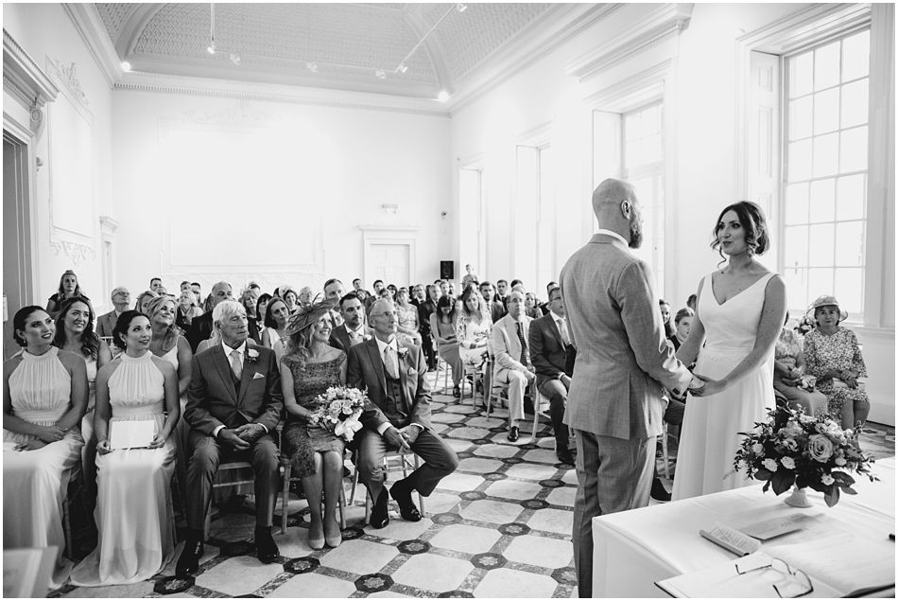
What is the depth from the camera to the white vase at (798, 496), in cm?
218.6
